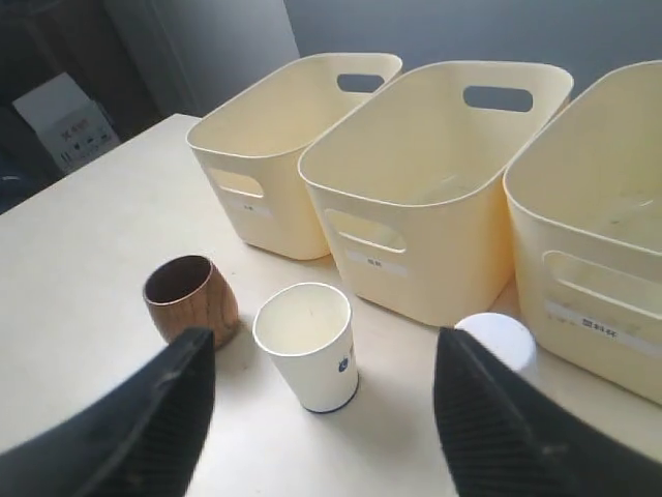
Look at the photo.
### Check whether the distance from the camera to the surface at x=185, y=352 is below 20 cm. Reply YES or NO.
YES

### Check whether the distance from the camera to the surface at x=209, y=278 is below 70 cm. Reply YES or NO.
YES

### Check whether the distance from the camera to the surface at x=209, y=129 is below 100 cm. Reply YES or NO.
YES

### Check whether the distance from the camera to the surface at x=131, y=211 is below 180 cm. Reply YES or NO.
YES

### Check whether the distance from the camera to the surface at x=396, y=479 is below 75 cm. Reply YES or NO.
YES

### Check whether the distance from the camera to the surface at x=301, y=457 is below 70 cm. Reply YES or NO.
YES

